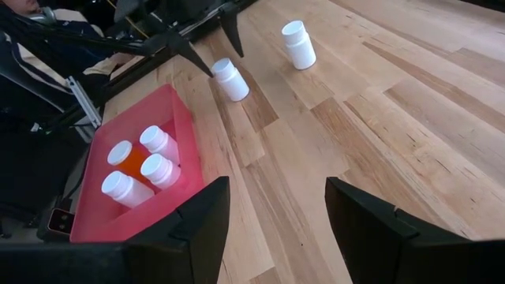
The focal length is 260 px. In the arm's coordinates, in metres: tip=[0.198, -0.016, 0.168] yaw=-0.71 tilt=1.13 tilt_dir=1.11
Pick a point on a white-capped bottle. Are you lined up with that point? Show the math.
White-capped bottle: pixel (230, 80)
Where the gripper would land, going straight down: (359, 278)
Error right in the picture ≈ -0.126 m
Error up in the picture ≈ 0.309 m
Picture right, in the arm's axes = (cos(yaw), sin(yaw)) = (cos(-0.71), sin(-0.71)) = (0.758, -0.652)
Picture up, in the arm's axes = (-sin(yaw), cos(yaw)) = (0.652, 0.758)
Move = error right · picture right + error up · picture up = -0.126 · (0.758, -0.652) + 0.309 · (0.652, 0.758) = (0.106, 0.316) m
New position = tip + move = (0.198, -0.016) + (0.106, 0.316) = (0.304, 0.300) m
Length of the move = √(0.106² + 0.316²) = 0.333 m
Lined up (within 0.02 m)? 0.333 ≥ 0.02, so no
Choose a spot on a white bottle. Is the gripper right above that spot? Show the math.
White bottle: pixel (127, 190)
Where the gripper would land, going straight down: (359, 278)
Error right in the picture ≈ -0.284 m
Error up in the picture ≈ 0.132 m
Picture right, in the arm's axes = (cos(yaw), sin(yaw)) = (cos(-0.71), sin(-0.71)) = (0.758, -0.652)
Picture up, in the arm's axes = (-sin(yaw), cos(yaw)) = (0.652, 0.758)
Move = error right · picture right + error up · picture up = -0.284 · (0.758, -0.652) + 0.132 · (0.652, 0.758) = (-0.129, 0.285) m
New position = tip + move = (0.198, -0.016) + (-0.129, 0.285) = (0.069, 0.269) m
Length of the move = √((-0.129)² + 0.285²) = 0.313 m
Lined up (within 0.02 m)? 0.313 ≥ 0.02, so no
